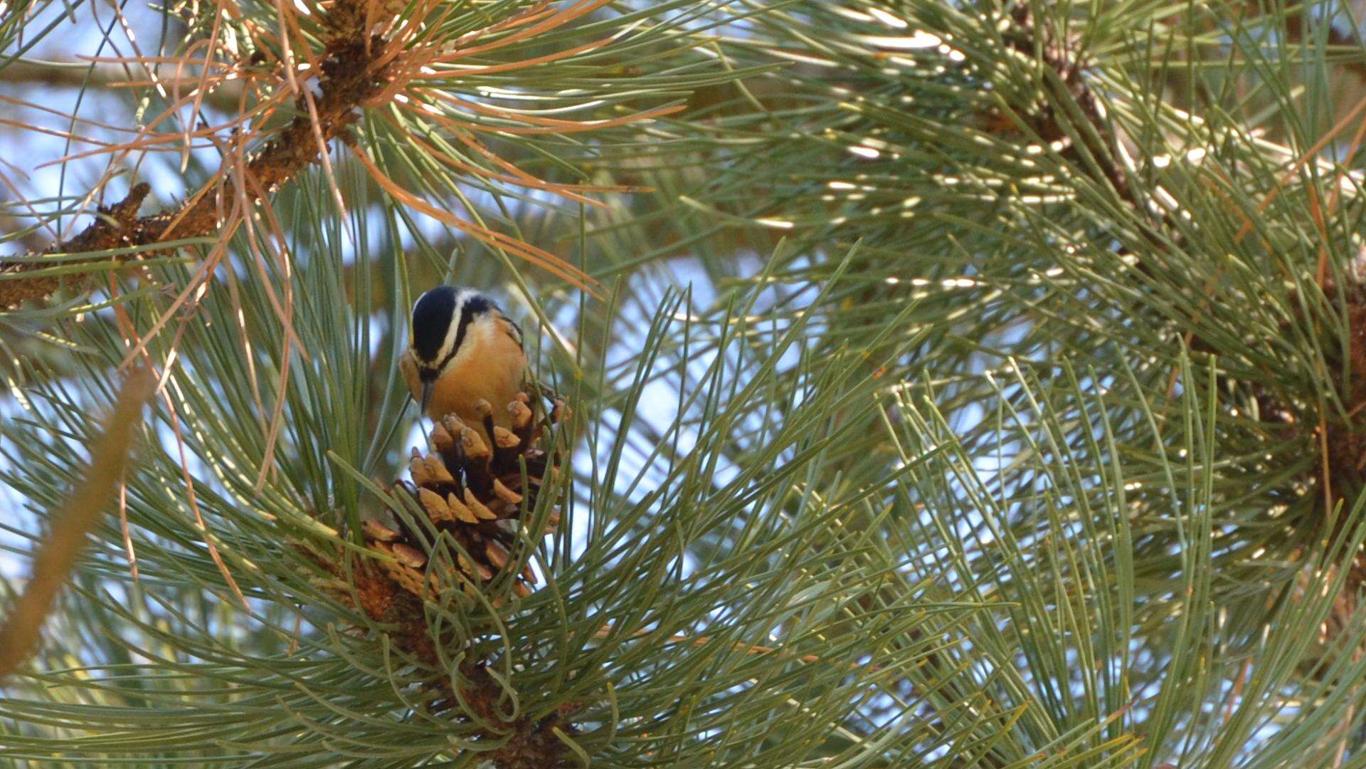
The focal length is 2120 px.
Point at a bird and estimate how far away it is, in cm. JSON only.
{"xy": [463, 356], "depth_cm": 67.0}
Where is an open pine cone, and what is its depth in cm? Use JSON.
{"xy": [472, 500], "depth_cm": 52.0}
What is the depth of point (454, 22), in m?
0.54
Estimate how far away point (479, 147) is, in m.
0.55
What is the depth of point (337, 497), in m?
0.53
